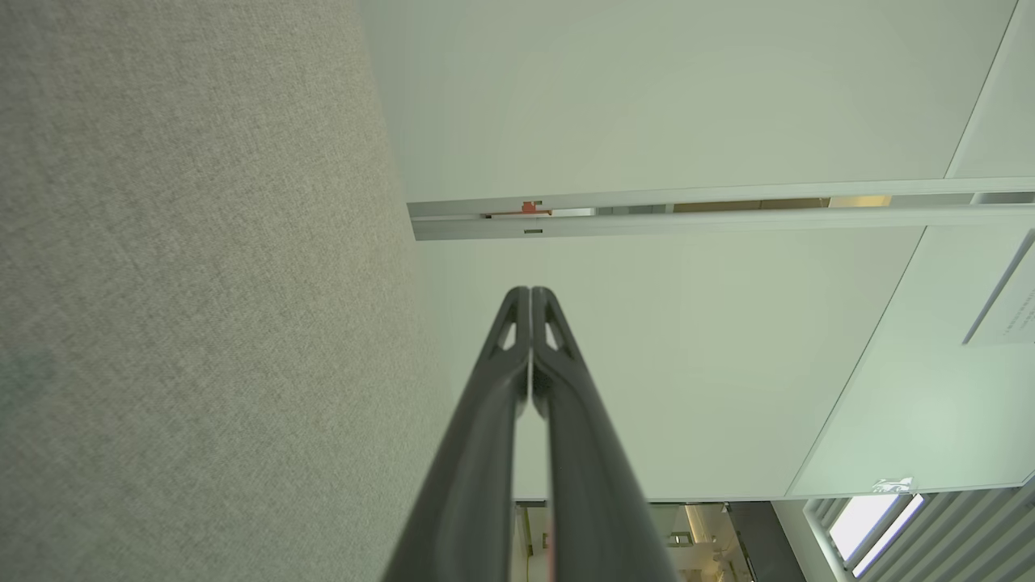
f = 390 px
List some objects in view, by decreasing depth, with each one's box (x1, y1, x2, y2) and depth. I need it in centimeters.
- white partition panel: [418, 227, 922, 500], 91.3 cm
- white partition panel: [361, 0, 1015, 202], 64.9 cm

